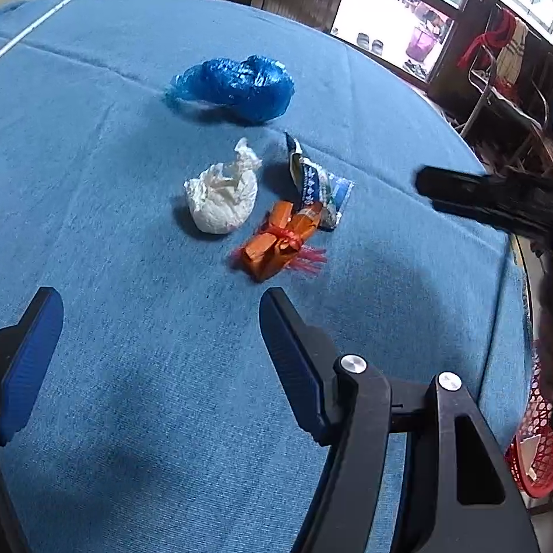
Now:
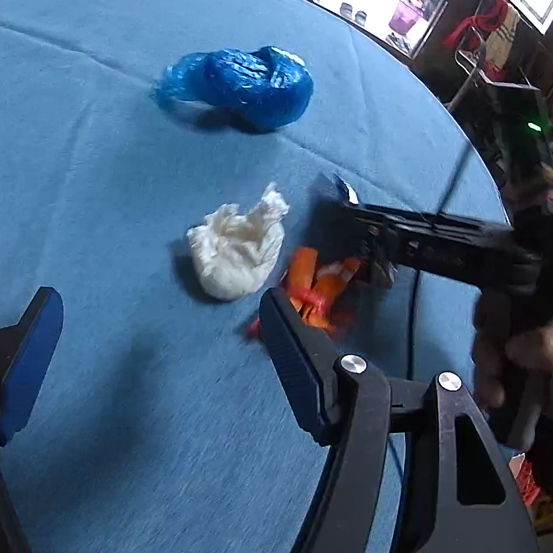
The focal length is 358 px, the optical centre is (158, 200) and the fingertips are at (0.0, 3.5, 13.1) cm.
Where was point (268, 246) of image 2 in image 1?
[243, 187]
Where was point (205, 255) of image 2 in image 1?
[196, 198]
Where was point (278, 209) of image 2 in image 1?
[250, 159]
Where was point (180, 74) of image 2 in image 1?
[184, 80]
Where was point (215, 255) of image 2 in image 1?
[204, 198]
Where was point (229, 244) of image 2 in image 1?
[214, 190]
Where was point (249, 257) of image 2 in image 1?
[230, 197]
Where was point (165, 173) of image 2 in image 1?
[170, 151]
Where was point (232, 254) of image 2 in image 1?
[216, 196]
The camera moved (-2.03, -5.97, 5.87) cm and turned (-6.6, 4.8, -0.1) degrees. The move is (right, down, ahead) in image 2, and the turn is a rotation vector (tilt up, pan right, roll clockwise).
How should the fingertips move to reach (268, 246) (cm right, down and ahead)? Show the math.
Match in image 1: (243, 187)
Lens distortion: small
With the camera's turn undone = (243, 187) rotated by (6.6, -4.8, 0.1) degrees = (213, 146)
Shift in y = 146 − 246 = -100 px
Pixels from centre = 146 − 200 = -54 px
Depth = (focal length × move down − pixels from centre × move ahead) ÷ shift = (358 × (-5.97) − (-54) × 5.87) ÷ (-100) = (-2137.26 − (-316.98)) ÷ (-100) = -1820.28 ÷ (-100) = 18.2 cm
Right of the camera ≈ 5.8 cm
Down from the camera ≈ 2.4 cm
From the fingertips = (right, down, depth) − fingertips = (5.8, 2.4, 18.2) − (0.0, 3.5, 13.1) = (5.8, -1.1, 5.1) cm
Between the fingers? no
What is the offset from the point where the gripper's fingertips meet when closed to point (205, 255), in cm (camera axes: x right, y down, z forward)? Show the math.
Match in image 1: (196, 198)
Lens distortion: small
With the camera's turn undone = (196, 198) rotated by (6.6, -4.8, 0.1) degrees = (166, 157)
Shift in y = 157 − 255 = -98 px
Pixels from centre = 157 − 200 = -43 px
Depth = (focal length × move down − pixels from centre × move ahead) ÷ shift = (358 × (-5.97) − (-43) × 5.87) ÷ (-98) = (-2137.26 − (-252.41)) ÷ (-98) = -1884.85 ÷ (-98) = 19.2 cm
Right of the camera = (x − centre x) × depth ÷ focal length = (205 − 158) × 19.2 ÷ 358 = 2.5 cm
Down from the camera = (y − centre y) × depth ÷ focal length = (255 − 200) × 19.2 ÷ 358 = 2.9 cm
From the fingertips = (right, down, depth) − fingertips = (2.5, 2.9, 19.2) − (0.0, 3.5, 13.1) = (2.5, -0.6, 6.1) cm
Between the fingers? no
